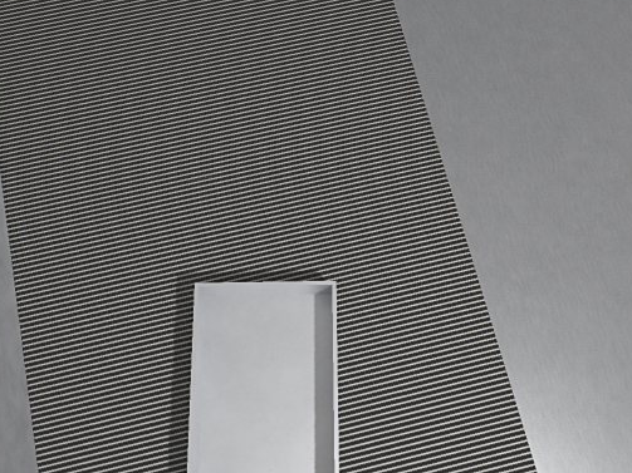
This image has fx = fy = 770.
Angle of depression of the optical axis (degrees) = 71
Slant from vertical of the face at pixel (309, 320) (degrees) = 90
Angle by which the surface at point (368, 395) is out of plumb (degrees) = 90
